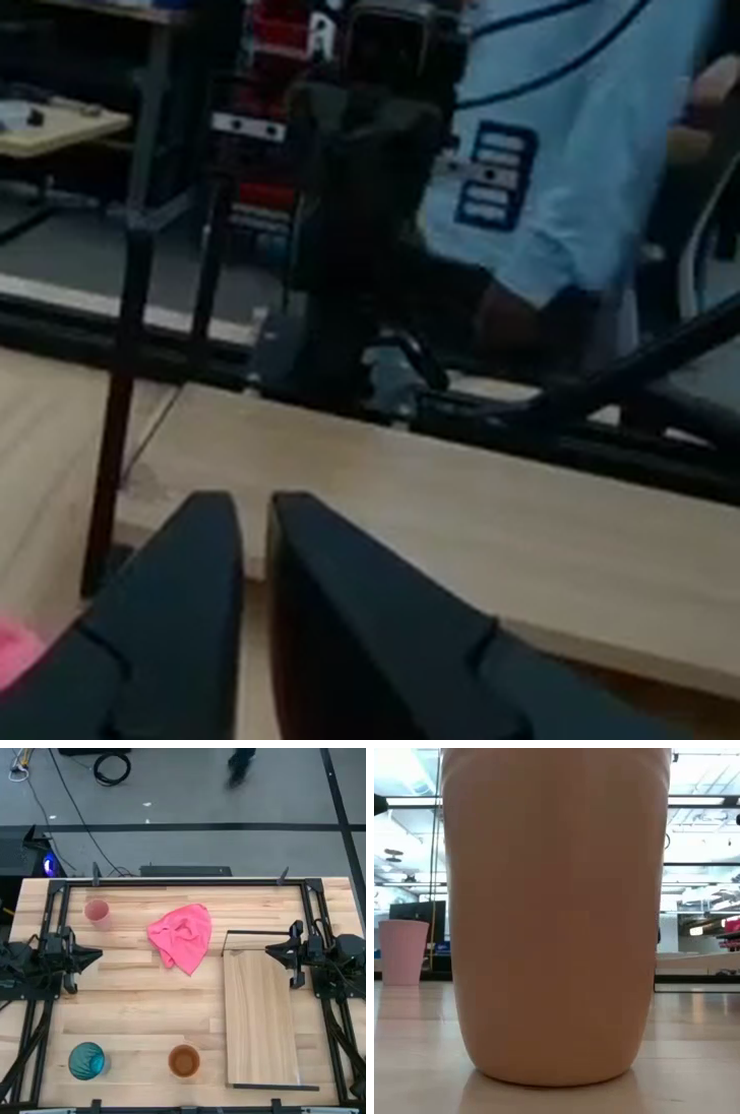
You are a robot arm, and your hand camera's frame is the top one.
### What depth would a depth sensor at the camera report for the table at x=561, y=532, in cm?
60 cm

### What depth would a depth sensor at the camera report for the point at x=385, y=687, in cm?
7 cm

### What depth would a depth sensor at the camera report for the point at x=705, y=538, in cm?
64 cm

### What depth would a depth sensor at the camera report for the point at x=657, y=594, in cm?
55 cm

